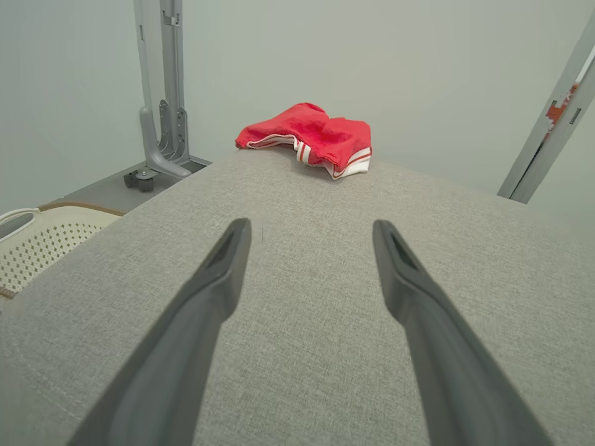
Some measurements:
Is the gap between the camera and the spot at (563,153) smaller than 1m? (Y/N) Y
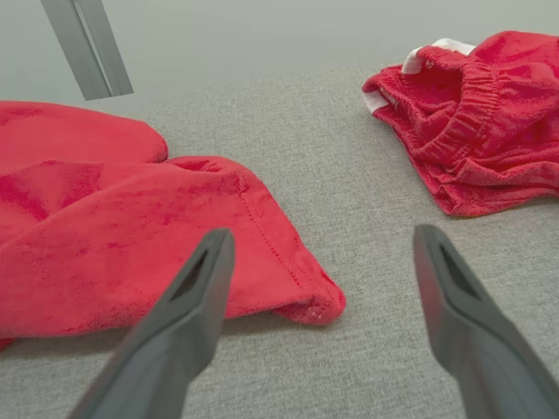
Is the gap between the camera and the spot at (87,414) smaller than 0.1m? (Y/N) Y
